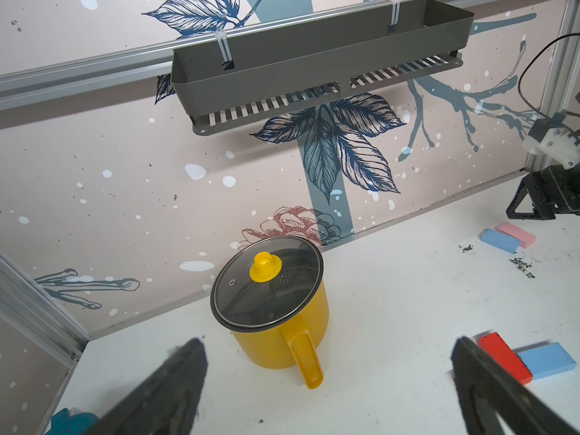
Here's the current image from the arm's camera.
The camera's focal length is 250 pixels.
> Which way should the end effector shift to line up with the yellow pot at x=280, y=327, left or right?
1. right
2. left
2. left
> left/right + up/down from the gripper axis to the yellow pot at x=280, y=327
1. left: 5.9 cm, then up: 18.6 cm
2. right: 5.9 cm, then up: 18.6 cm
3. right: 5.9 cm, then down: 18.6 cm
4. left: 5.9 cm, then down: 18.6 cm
4. left: 5.9 cm, then down: 18.6 cm
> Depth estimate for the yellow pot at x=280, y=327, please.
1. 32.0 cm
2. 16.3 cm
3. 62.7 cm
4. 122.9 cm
1. 32.0 cm
